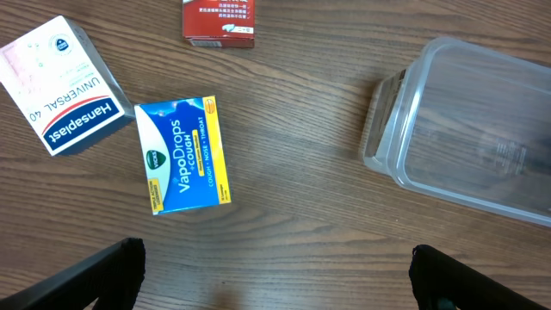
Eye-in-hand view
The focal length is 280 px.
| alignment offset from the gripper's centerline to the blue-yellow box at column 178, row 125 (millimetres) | 97 left and 23 down |
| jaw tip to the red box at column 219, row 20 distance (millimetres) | 252 |
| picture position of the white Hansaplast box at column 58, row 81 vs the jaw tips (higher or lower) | higher |
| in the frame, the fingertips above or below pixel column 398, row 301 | above |
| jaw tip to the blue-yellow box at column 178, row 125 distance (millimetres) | 218 |
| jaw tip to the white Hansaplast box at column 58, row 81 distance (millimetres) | 280 |
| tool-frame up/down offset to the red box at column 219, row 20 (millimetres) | 72 up |
